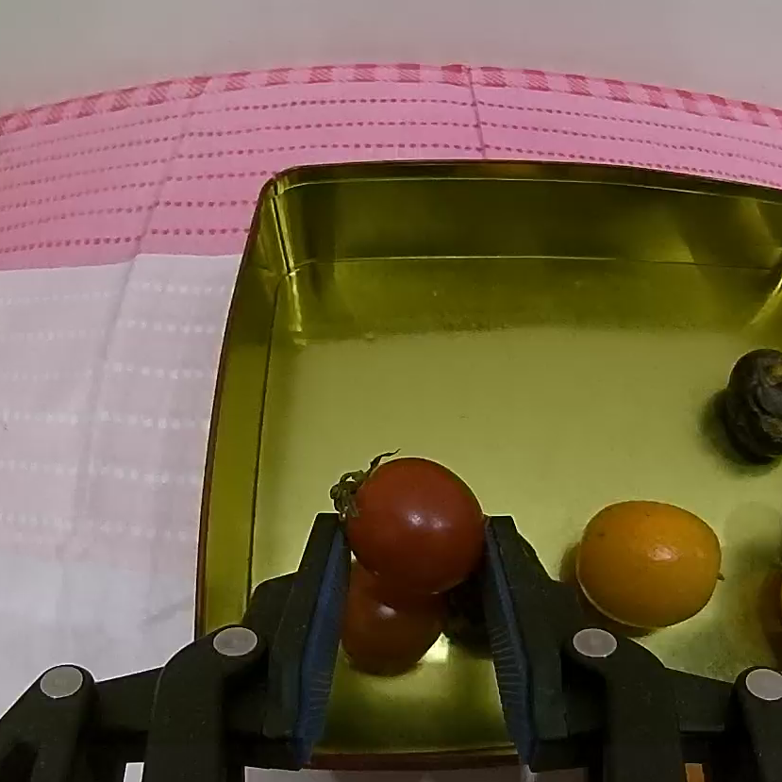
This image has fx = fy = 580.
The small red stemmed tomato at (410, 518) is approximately 1 in in width.
